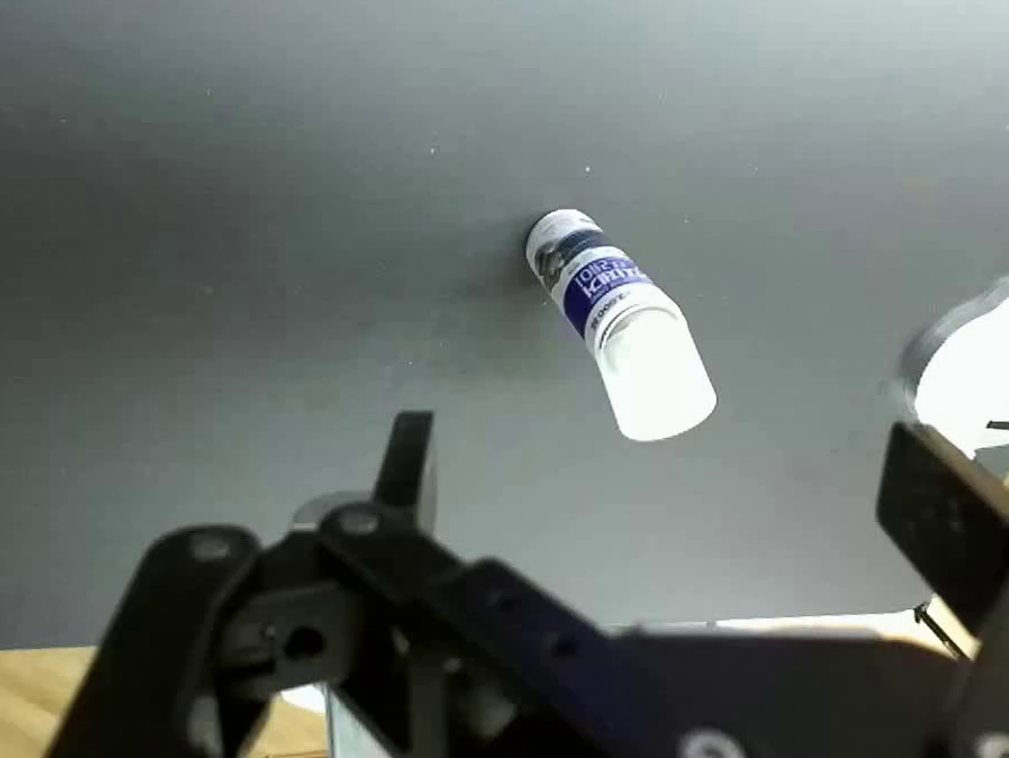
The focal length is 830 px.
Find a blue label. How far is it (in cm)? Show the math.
Position in the image: (607, 274)
Edges: (565, 315), (633, 261)
Apparent span = √((633 - 565)² + (315 - 261)²) = 87 px
Actual span ≈ 5.8 cm
Depth = focal length · actual span / apparent span = 830 · 5.8 / 87 = 55.3 cm
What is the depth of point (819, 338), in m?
0.789
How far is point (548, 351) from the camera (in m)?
0.714
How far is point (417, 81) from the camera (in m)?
0.572
